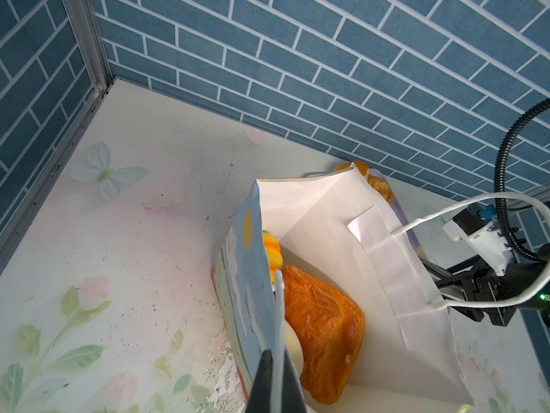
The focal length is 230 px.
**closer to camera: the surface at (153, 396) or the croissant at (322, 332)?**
the croissant at (322, 332)

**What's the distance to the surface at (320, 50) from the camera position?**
0.468 m

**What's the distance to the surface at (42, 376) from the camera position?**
0.272 m

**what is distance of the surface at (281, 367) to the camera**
0.077 m

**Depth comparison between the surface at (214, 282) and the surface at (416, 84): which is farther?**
the surface at (416, 84)

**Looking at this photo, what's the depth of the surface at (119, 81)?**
0.523 m

